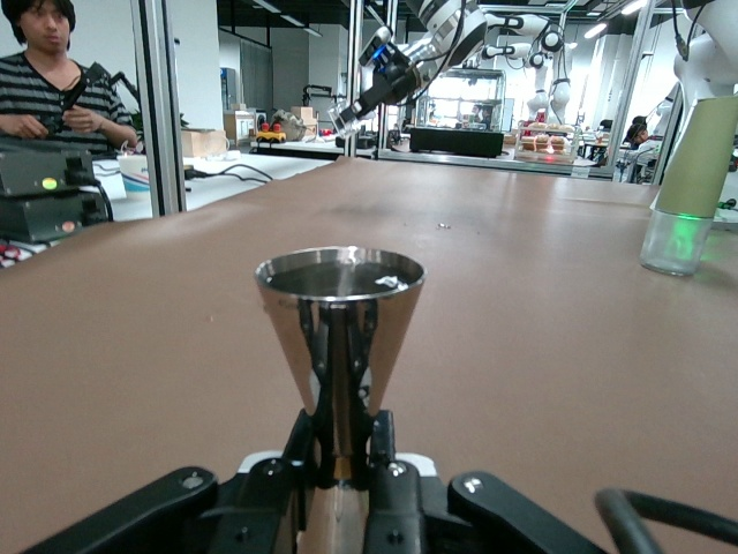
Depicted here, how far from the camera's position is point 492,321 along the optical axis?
0.450 m

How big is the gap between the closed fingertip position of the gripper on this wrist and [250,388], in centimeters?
17.3

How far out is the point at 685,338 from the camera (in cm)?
43.8

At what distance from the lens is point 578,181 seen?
5.254 feet

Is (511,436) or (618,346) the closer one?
(511,436)

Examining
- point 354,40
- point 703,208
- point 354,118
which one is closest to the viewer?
point 703,208

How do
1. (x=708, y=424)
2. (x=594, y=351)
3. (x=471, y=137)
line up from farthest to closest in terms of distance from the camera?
(x=471, y=137) > (x=594, y=351) > (x=708, y=424)

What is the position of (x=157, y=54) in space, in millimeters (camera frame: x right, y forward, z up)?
(-301, 620, 318)

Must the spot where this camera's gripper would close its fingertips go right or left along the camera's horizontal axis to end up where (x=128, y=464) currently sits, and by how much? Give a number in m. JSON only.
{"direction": "left", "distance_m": 0.124}

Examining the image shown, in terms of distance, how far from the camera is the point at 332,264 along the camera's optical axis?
0.451 feet

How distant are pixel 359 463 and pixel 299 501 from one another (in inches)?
0.79

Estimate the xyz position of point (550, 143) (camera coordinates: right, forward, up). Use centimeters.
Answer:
(98.5, 246.0, 76.4)

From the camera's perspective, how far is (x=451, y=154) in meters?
2.403

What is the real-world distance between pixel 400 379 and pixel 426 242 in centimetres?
39.4

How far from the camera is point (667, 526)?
0.228 metres

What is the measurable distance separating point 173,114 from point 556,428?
0.654 metres

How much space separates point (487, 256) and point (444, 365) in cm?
33.1

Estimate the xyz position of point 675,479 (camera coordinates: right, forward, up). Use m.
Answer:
(0.177, 0.259, -0.116)

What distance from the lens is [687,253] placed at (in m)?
0.618

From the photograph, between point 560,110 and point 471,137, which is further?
point 560,110

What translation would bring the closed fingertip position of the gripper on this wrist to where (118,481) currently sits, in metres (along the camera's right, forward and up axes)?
(-0.124, 0.069, -0.043)

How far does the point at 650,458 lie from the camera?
0.898 ft

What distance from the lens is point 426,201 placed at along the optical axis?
1.042 m

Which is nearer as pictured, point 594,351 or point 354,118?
point 594,351

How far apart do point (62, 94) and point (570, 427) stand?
6.746ft

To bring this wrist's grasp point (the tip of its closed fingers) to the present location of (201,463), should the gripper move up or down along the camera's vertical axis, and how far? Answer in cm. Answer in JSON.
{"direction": "down", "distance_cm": 3.9}

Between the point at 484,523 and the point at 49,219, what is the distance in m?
0.721
